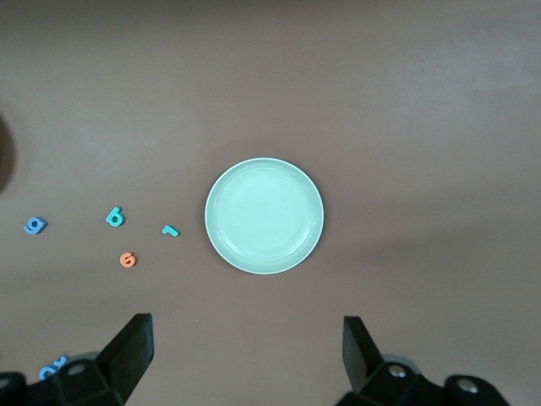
Could you check if the mint green plate at x=264, y=216 is closer to the camera than 30 cm?
No
is the point at x=393, y=265 closer than 100 cm to the camera
Yes
Estimate the real-world distance between the point at x=114, y=172 and the mint green plate at x=264, y=216. No need to be exact. Tell me briefly.
Just about 27 cm.
What distance separates the point at x=494, y=312 from the camera? No need to be exact. Answer in a sentence.
The depth is 60 cm.
Say the depth of the point at x=424, y=293. No need to be exact. Tell me briefly.
Looks like 60 cm.
Judge whether the point at x=19, y=112 lies more than 25 cm away from the camera.
Yes
